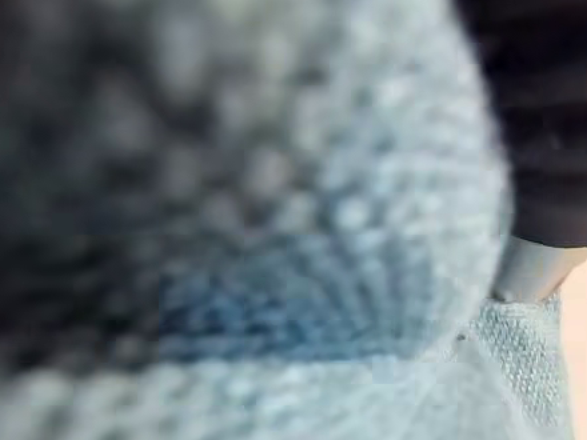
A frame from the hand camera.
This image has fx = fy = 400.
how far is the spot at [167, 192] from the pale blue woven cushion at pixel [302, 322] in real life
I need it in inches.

about 1.5 in

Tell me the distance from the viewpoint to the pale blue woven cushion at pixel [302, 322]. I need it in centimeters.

about 8.5 cm

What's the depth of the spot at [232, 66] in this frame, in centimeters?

about 6.3 cm

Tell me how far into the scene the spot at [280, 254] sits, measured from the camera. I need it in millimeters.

about 78 mm

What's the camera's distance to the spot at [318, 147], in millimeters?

about 72 mm

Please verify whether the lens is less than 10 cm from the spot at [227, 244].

yes

